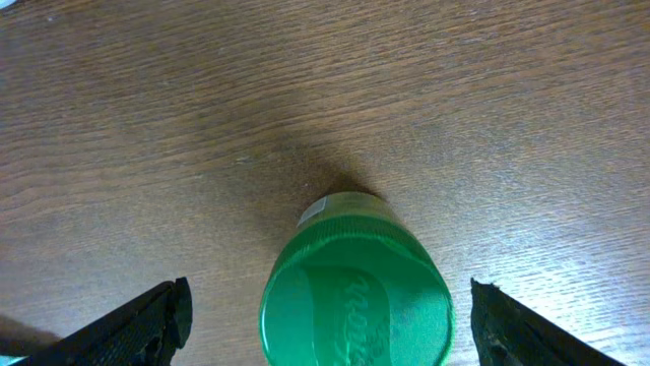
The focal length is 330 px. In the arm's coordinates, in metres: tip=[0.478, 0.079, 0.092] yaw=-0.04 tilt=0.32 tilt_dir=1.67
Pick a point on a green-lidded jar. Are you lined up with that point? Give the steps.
Green-lidded jar: at (358, 309)
Spot straight below the gripper: (323, 287)
Gap right in the picture ≈ 0.011 m
Gap up in the picture ≈ -0.008 m
Picture right, in the arm's axes = (cos(yaw), sin(yaw)) = (cos(-0.04), sin(-0.04)) = (0.999, -0.040)
Picture up, in the arm's axes = (-sin(yaw), cos(yaw)) = (0.040, 0.999)
Move = gap right · picture right + gap up · picture up = 0.011 · (0.999, -0.040) + (-0.008) · (0.040, 0.999) = (0.011, -0.008) m
Goal = tip + move = (0.478, 0.079) + (0.011, -0.008) = (0.489, 0.071) m
Distance to move = √(0.011² + (-0.008)²) = 0.014 m
Lined up (within 0.02 m)? 0.014 < 0.02, so yes
